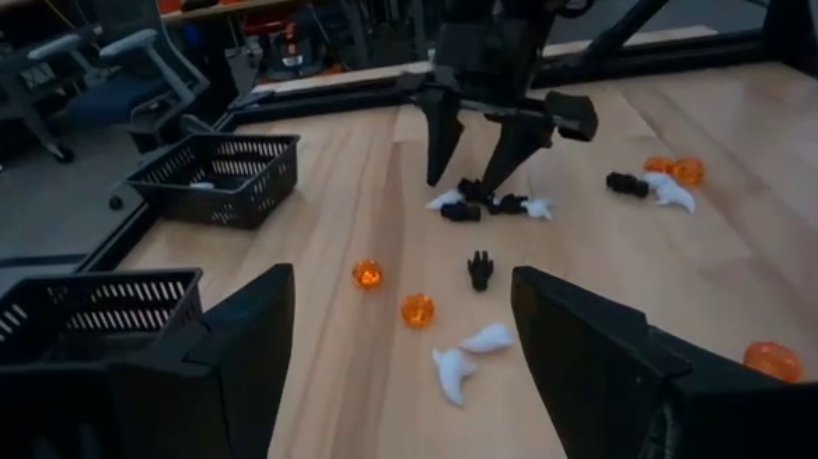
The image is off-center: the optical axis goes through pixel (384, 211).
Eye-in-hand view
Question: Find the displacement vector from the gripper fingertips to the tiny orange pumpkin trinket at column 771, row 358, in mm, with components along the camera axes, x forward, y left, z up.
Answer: (127, -194, -59)

